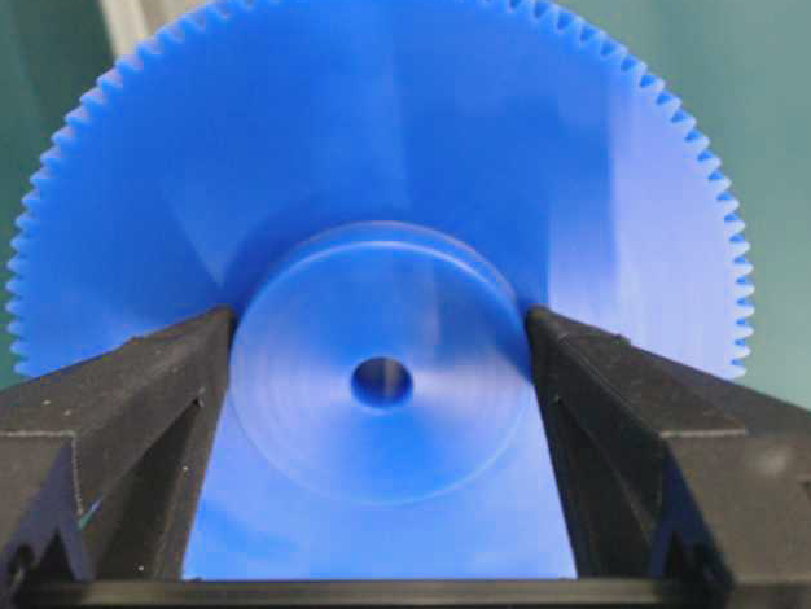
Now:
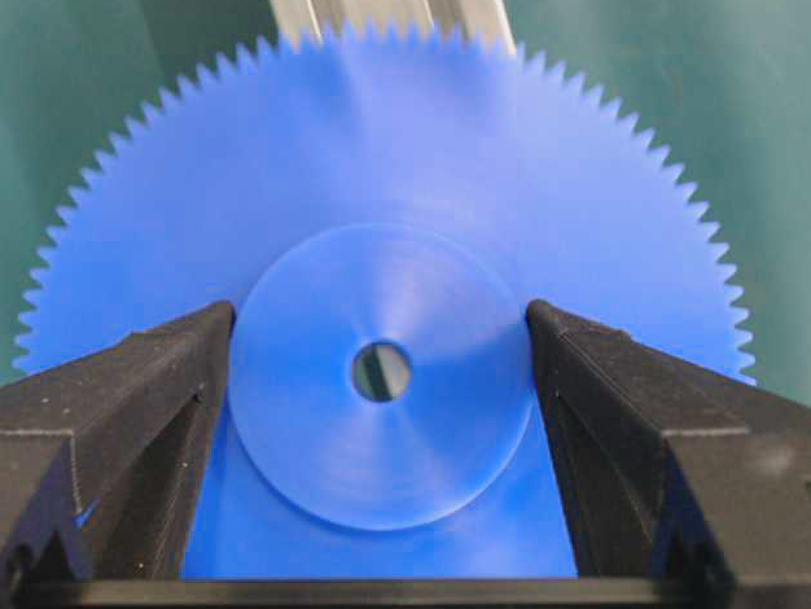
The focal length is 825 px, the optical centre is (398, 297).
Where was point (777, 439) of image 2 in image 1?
on the gripper
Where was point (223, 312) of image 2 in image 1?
moved
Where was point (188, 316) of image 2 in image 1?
moved
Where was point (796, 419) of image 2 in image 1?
on the gripper
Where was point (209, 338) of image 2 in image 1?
on the gripper
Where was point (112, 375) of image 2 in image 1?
on the gripper
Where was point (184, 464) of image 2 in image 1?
on the gripper
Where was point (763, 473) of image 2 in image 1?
on the gripper
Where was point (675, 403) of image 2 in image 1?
on the gripper
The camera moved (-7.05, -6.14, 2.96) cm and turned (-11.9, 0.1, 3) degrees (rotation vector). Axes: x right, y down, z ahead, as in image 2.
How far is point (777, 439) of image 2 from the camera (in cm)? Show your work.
Same point in image 1: it moves with the camera, so can't triangulate
Depth ≈ 9.2 cm
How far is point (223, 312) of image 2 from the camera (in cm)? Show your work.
Same point in image 1: it moved, so can't triangulate
Depth ≈ 16.2 cm
